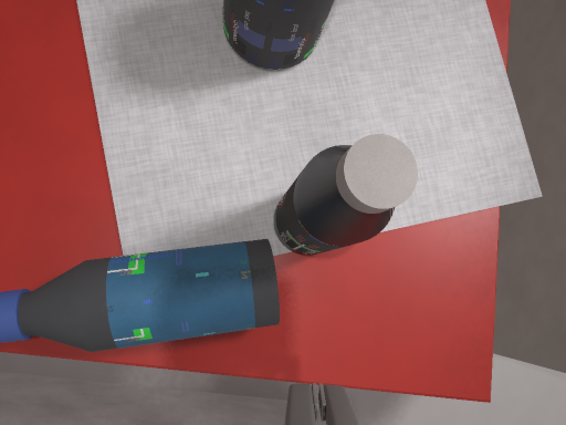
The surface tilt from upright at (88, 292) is 74°.
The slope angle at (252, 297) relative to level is 15°.
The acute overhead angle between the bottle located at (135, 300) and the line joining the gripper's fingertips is 10°.
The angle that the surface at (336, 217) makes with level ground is 70°.
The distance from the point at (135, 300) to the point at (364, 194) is 0.15 metres.
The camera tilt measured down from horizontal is 79°.
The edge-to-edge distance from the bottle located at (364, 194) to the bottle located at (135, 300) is 0.01 metres.
